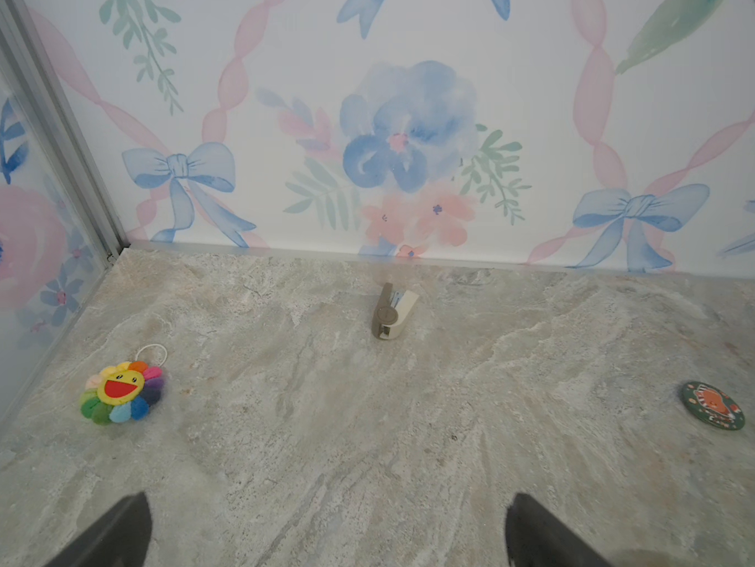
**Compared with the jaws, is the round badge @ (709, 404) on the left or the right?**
right

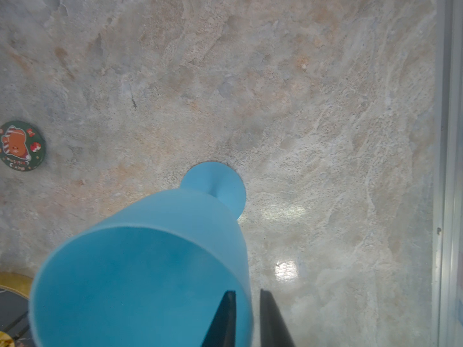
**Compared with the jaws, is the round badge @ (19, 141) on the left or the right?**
left

